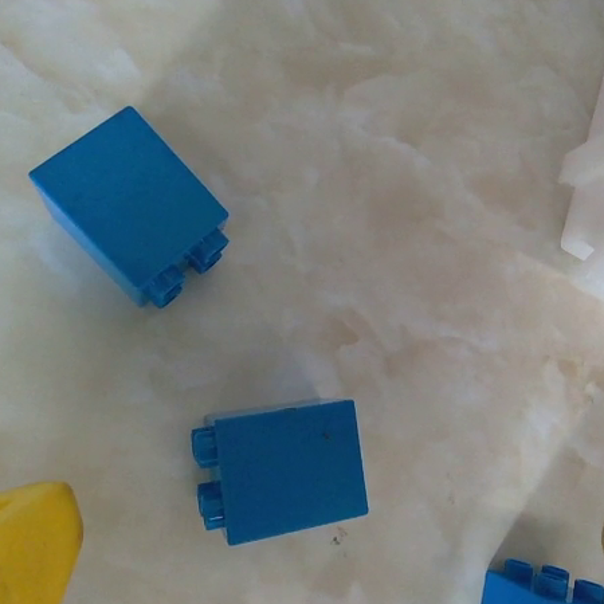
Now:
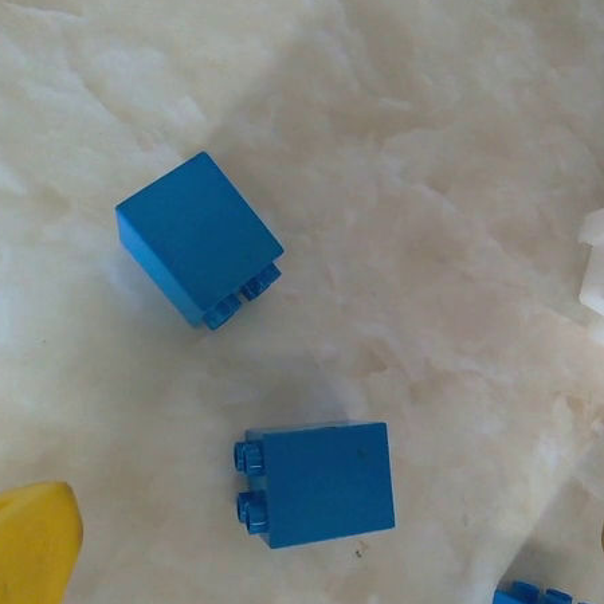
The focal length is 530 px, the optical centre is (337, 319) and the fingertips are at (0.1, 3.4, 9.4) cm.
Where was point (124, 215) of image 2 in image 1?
[39, 182]
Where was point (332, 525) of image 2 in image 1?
[296, 515]
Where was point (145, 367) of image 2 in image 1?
[88, 352]
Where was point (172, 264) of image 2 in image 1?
[98, 235]
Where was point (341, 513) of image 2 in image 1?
[306, 502]
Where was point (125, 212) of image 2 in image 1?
[40, 179]
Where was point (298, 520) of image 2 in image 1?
[259, 511]
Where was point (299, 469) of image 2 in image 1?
[257, 456]
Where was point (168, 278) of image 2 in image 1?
[96, 251]
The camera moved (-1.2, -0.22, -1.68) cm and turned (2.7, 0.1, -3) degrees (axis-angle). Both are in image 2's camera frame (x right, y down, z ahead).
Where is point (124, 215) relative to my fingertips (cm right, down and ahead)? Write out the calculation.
Match in image 1: (39, 182)
Lens distortion: small
With the camera's turn undone = (39, 182) rotated by (-2.7, -0.1, 3) degrees = (48, 193)
Disparity in x = 48 − 124 = -76 px
Pixels from centre = 48 − 337 = -289 px
Depth = (focal length × move right − pixels from centre × move ahead) / disparity = (530 × (-1.2) − (-289) × (-1.68)) / (-76) = (-636 − 485.52) / (-76) = -1121.52 / (-76) = 14.8 cm
Right of the camera = (x − centre x) × depth / focal length = (124 − 337) × 14.8 / 530 = -5.9 cm
Down from the camera = (y − centre y) × depth / focal length = (215 − 319) × 14.8 / 530 = -2.9 cm
Offset = (right, down, depth) − fingertips = (-5.9, -2.9, 14.8) − (0.1, 3.4, 9.4) = (-6.0, -6.3, 5.4) cm
Between the fingers? no
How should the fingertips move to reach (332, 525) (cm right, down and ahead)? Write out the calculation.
Match in image 1: (296, 515)
Lens distortion: small
With the camera's turn undone = (296, 515) rotated by (-2.7, -0.1, 3) degrees = (283, 541)
Disparity in x = 283 − 332 = -49 px
Pixels from centre = 283 − 337 = -54 px
Depth = (focal length × move right − pixels from centre × move ahead) / disparity = (530 × (-1.2) − (-54) × (-1.68)) / (-49) = (-636 − 90.72) / (-49) = -726.72 / (-49) = 14.8 cm
Right of the camera = (x − centre x) × depth / focal length = (332 − 337) × 14.8 / 530 = -0.1 cm
Down from the camera = (y − centre y) × depth / focal length = (525 − 319) × 14.8 / 530 = 5.8 cm
Offset = (right, down, depth) − fingertips = (-0.1, 5.8, 14.8) − (0.1, 3.4, 9.4) = (-0.2, 2.4, 5.4) cm
Between the fingers? no
